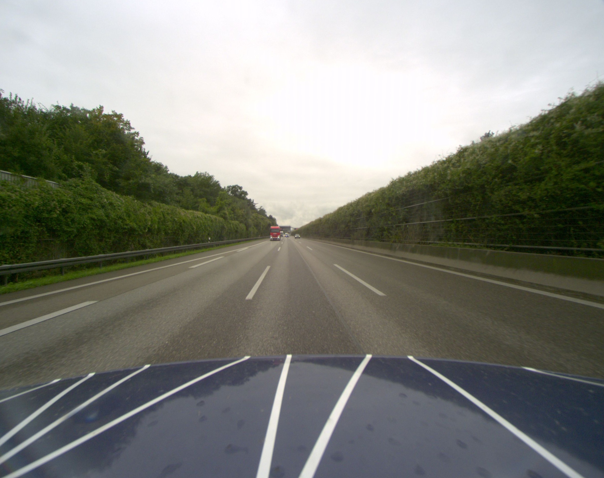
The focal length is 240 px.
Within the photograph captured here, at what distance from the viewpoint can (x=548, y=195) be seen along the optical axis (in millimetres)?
6776

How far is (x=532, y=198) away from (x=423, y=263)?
4.85m

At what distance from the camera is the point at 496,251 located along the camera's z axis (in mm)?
8506

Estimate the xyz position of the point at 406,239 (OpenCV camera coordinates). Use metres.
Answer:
(6.14, 0.03, 14.37)

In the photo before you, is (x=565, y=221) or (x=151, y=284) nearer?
(x=565, y=221)

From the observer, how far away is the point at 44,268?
8381mm

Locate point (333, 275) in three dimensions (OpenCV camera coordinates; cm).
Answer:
(121, 144, 944)

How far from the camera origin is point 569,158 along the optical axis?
6.14 m

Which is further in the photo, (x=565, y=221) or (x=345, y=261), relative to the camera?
(x=345, y=261)

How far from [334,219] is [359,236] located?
12.9 meters

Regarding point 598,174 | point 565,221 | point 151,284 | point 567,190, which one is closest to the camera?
point 598,174

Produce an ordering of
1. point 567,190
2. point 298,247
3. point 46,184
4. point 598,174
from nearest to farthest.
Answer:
point 598,174 → point 567,190 → point 46,184 → point 298,247

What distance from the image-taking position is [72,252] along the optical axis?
1168 cm

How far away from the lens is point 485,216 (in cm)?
892

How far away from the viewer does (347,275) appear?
924cm

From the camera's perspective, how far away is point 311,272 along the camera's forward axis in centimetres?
1033

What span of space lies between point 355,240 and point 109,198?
20408mm

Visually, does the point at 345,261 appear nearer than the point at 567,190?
No

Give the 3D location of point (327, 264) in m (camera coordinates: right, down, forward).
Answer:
(1.32, 1.37, 12.93)

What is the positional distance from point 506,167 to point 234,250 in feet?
72.1

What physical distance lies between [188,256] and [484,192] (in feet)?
62.8

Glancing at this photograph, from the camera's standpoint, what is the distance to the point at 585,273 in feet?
17.9

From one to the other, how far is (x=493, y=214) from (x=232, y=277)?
387 inches
